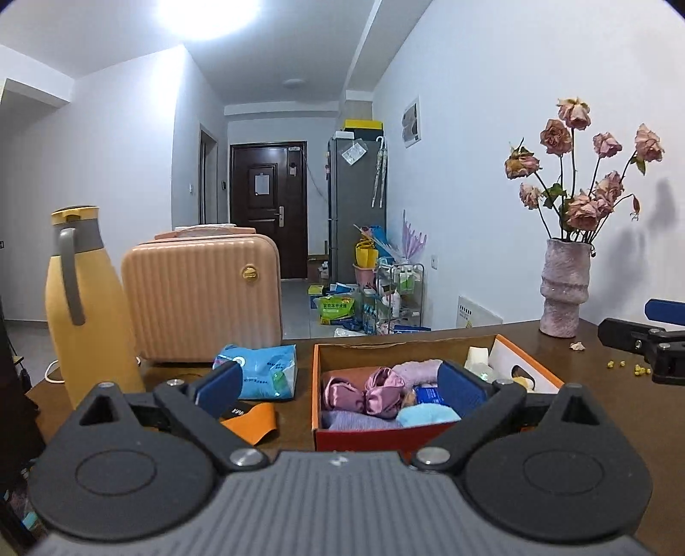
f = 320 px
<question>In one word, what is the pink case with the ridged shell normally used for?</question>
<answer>Travel</answer>
<question>Between the spot near [253, 421] and the spot at [196, 364], which is nearer the lens?</question>
<answer>the spot near [253, 421]</answer>
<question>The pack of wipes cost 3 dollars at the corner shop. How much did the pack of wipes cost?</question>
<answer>The pack of wipes cost 3 dollars.</answer>
<question>Which is the far one, the blue wet-wipe pack near [261, 372] or the orange cardboard box near [316, 385]?</question>
<answer>the blue wet-wipe pack</answer>
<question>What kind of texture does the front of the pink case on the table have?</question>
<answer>Vertical ridges</answer>
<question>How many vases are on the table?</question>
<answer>Just one</answer>
<question>How far apart are the pink case near [201, 295] and the light blue cloth near [426, 415] in real space, point to point? No need to be exact.</question>
<answer>16 in</answer>
<question>depth check: the pink satin scrunchie near [381, 391] vs the spot at [387, 94], which is farther</question>
<answer>the spot at [387, 94]</answer>
